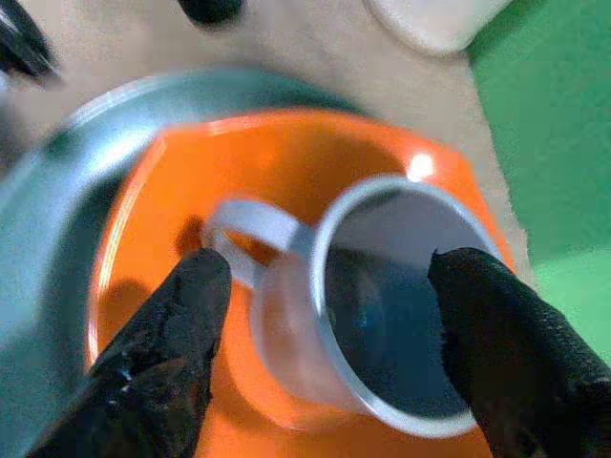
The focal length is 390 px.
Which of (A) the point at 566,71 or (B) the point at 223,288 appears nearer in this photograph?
(B) the point at 223,288

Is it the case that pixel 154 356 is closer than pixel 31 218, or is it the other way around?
pixel 154 356

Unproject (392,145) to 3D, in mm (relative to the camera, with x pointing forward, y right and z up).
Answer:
(176, 40, 36)

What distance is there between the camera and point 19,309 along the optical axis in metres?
0.141

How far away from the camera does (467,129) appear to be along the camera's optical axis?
300 mm

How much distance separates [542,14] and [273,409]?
1.005 ft

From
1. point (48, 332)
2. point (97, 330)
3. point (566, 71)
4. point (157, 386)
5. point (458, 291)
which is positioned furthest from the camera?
point (566, 71)

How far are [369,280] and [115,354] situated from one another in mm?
135

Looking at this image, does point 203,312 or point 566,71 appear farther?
point 566,71

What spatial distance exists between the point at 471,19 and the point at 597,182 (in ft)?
0.449

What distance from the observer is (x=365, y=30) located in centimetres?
28.7

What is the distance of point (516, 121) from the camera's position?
288mm

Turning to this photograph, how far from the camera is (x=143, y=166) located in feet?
0.416

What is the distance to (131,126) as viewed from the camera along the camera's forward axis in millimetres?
167

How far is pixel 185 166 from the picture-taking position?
0.454 feet

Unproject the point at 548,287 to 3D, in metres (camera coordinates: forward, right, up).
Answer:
(0.274, 0.172, -0.044)

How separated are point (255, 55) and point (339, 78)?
59 millimetres

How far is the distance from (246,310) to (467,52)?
0.287m

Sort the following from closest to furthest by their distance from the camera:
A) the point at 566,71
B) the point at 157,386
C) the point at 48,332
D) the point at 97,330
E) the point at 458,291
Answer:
the point at 157,386 < the point at 458,291 < the point at 97,330 < the point at 48,332 < the point at 566,71

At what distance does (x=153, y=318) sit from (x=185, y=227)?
83mm

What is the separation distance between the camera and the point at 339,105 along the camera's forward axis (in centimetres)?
24.1

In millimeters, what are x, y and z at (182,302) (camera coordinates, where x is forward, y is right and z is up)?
(75, -24, -15)

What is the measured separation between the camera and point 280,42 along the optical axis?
0.828ft
